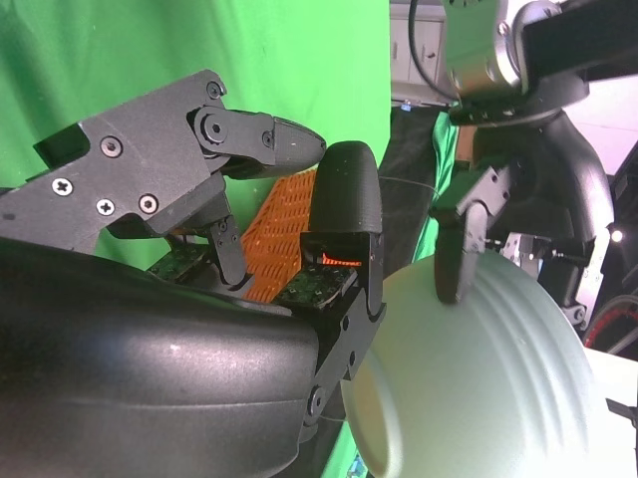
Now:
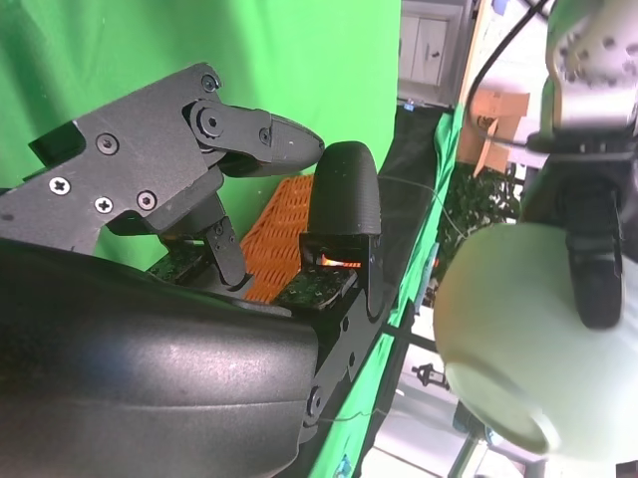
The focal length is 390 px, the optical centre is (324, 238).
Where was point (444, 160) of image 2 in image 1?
[443, 158]
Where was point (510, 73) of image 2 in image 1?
hidden
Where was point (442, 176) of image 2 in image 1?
[442, 174]
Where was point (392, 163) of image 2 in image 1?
[391, 163]
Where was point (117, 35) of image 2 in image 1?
[108, 40]
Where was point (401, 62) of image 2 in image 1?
[395, 64]
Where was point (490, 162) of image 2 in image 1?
hidden
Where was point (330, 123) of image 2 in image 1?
[324, 123]
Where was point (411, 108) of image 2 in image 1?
[408, 108]
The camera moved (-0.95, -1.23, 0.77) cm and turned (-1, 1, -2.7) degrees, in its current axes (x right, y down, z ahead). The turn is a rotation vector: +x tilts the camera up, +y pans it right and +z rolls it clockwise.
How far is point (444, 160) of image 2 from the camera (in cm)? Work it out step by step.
Same point in image 1: (443, 158)
Lens distortion: small
With the camera's turn undone = (443, 158) rotated by (1, -1, 2.7) degrees = (440, 157)
Shift in x = 440 - 444 = -4 px, too small to triangulate
Estimated depth: about 116.3 cm
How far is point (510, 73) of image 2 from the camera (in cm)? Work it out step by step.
Same point in image 1: hidden, so can't triangulate
Estimated depth: about 214.7 cm
